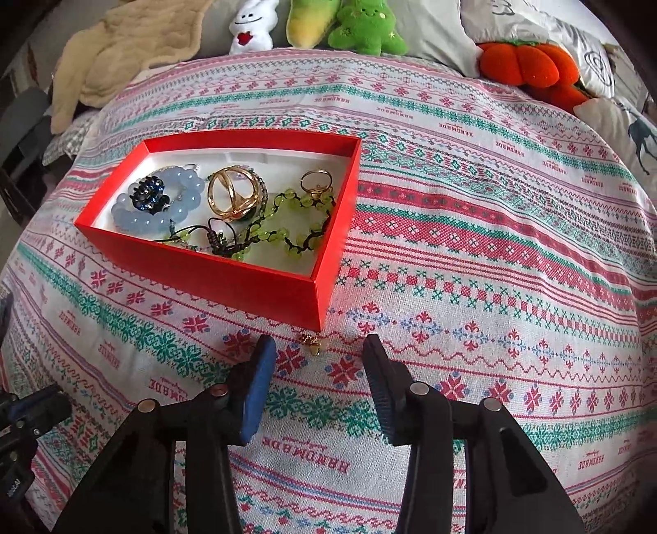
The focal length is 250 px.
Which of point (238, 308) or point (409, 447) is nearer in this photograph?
point (409, 447)

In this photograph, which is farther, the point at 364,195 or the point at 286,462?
the point at 364,195

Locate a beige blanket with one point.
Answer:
(122, 49)

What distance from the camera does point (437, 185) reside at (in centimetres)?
17.0

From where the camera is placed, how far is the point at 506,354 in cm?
11.0

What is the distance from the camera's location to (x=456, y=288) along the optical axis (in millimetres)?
135

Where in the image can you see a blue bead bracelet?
(180, 205)

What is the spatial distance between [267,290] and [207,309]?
0.203 ft

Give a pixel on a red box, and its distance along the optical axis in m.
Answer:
(263, 287), 0.099 m

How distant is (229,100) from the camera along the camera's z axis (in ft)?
0.90

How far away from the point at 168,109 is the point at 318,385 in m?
0.45

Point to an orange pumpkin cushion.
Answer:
[529, 66]

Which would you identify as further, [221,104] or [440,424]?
[221,104]

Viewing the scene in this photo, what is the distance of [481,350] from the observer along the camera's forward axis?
0.12 meters

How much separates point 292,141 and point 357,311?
0.11 metres

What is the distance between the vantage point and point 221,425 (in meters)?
0.06

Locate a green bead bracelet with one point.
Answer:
(287, 229)

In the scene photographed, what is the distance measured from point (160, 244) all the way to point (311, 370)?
92mm

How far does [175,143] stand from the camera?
0.15 m

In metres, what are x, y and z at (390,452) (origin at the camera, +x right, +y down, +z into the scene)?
(0.031, 0.079, 0.092)

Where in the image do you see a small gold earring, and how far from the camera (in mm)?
[310,341], 128 mm

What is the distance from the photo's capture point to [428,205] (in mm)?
166

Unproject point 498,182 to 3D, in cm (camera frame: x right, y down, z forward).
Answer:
(16.3, -8.8, 17.9)
